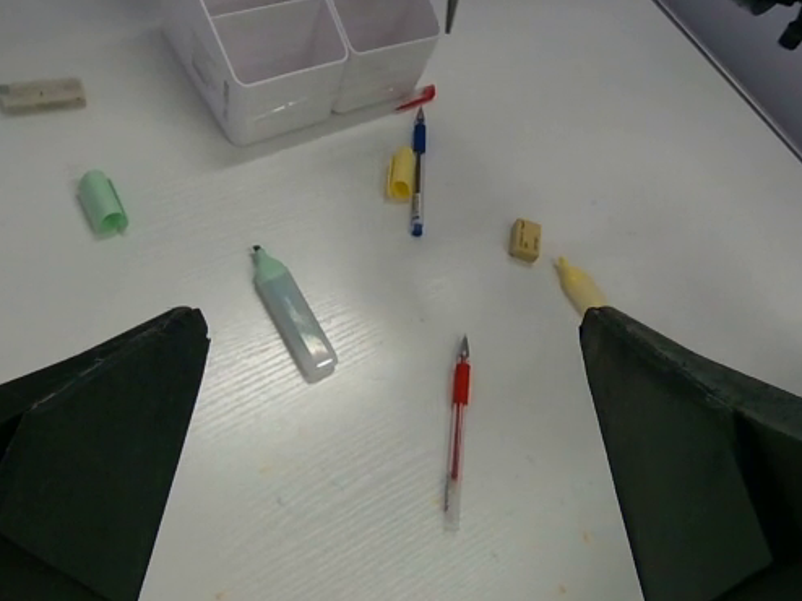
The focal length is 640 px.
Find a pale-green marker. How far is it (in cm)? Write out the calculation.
Location: (302, 333)
Endpoints: (253, 247), (325, 376)
Size in the image = sqrt((325 - 253)^2 + (376 - 247)^2) = 148 px
Real size ≈ 10.5 cm
Depth = focal length * real size / size in the image = 640 * 10.5 / 148 = 45.4 cm
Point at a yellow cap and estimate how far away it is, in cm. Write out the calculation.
Location: (403, 163)
Endpoints: (401, 148), (401, 200)
Size in the image = 200 - 148 = 52 px
Real size ≈ 4.3 cm
Depth = focal length * real size / size in the image = 640 * 4.3 / 52 = 52.9 cm
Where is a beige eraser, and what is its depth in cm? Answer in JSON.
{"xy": [526, 233], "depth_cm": 52.7}
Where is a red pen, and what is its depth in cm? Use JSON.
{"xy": [461, 379], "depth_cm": 44.7}
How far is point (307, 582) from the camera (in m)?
0.36
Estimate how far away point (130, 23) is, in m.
0.53
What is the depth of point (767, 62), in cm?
77.0
